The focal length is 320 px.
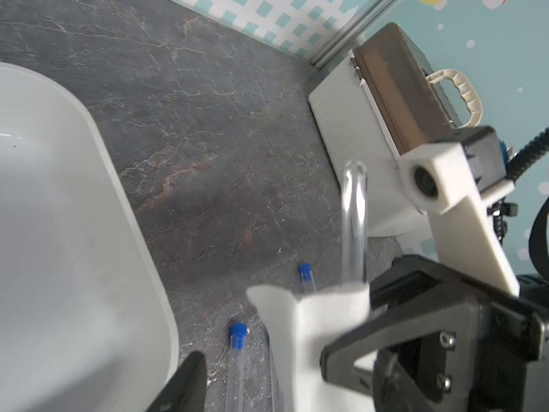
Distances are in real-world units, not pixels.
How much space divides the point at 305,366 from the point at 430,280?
0.090 m

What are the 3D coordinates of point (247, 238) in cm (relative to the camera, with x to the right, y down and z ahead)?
(-3.2, 3.6, 40.3)

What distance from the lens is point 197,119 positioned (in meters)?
0.427

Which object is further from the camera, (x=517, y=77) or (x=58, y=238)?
(x=517, y=77)

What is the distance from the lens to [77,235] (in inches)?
10.61

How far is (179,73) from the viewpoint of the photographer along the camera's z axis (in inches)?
17.27

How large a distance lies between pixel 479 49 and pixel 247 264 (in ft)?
1.991

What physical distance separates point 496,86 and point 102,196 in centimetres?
69.2

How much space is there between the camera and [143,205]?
325 millimetres

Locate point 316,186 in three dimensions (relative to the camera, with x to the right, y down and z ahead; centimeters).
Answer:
(7.6, -3.3, 56.5)

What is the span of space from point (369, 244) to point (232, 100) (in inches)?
13.58

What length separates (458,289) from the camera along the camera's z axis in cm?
17.0

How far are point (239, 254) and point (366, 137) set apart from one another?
0.322 meters

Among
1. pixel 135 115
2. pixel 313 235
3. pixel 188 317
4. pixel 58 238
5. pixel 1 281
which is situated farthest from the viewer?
pixel 313 235

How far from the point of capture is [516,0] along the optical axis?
0.565m

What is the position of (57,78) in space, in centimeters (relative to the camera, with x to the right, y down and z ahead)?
(-20.9, -11.6, 31.5)

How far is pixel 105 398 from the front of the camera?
24.2 centimetres

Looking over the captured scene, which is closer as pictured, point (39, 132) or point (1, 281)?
point (1, 281)

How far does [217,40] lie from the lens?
0.537 metres

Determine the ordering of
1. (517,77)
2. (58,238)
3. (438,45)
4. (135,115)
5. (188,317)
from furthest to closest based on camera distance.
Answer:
(438,45) → (517,77) → (135,115) → (188,317) → (58,238)

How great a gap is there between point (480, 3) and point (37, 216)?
78.3cm

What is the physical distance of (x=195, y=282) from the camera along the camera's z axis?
13.00 inches
